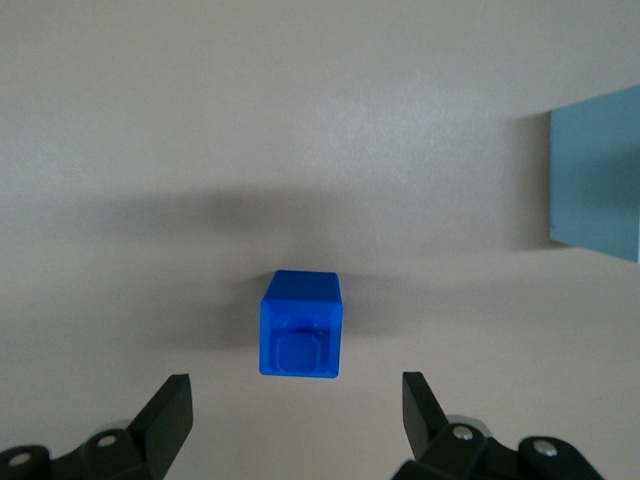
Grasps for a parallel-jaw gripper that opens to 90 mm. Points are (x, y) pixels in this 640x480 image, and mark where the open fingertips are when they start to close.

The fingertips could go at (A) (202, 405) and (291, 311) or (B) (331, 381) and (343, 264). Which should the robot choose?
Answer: B

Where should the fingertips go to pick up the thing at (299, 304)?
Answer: [[247, 321], [357, 323]]

